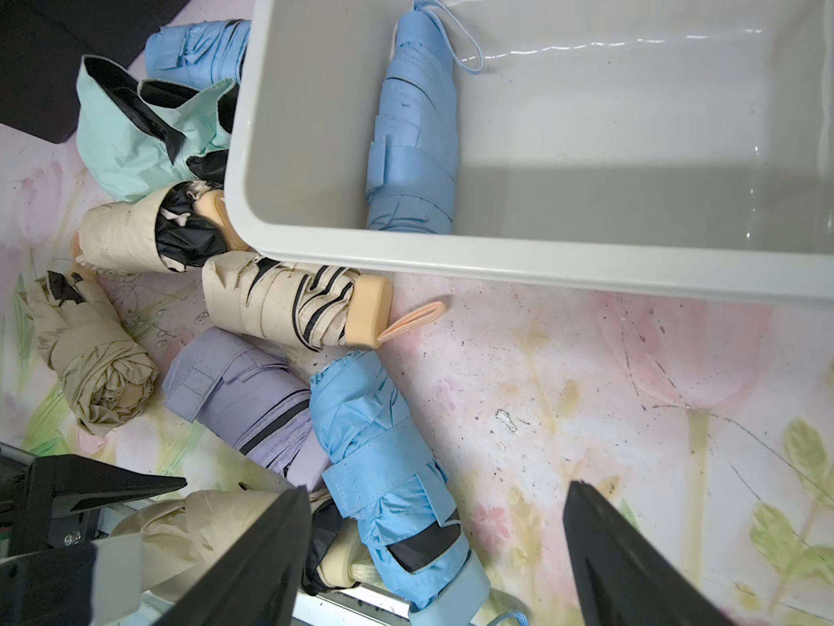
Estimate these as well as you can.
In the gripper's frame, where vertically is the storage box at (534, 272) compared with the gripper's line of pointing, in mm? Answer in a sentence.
Aligning the fingers with the storage box, as seen in the wrist camera, takes a vertical move of 44 millimeters up.

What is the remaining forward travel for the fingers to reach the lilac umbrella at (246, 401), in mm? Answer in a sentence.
The forward offset of the lilac umbrella at (246, 401) from the gripper's fingertips along the gripper's pointing direction is 151 millimeters.

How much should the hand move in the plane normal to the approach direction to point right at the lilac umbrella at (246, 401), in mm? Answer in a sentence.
The alignment correction needed for the lilac umbrella at (246, 401) in the gripper frame is 149 millimeters left and 98 millimeters down.

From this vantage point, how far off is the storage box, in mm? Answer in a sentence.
The storage box has a depth from the camera of 119 millimeters.

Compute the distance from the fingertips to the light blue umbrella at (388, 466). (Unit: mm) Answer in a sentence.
The Euclidean distance from the gripper fingertips to the light blue umbrella at (388, 466) is 136 millimeters.

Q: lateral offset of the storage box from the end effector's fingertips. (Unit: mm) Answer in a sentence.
The off-center distance of the storage box from the gripper centerline is 33 millimeters right.

